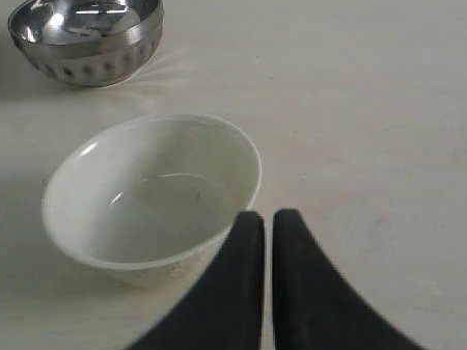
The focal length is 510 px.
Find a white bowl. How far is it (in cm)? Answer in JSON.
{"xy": [146, 197], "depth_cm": 35.9}
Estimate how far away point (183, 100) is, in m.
0.471
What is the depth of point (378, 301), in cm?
29.6
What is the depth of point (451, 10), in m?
0.596
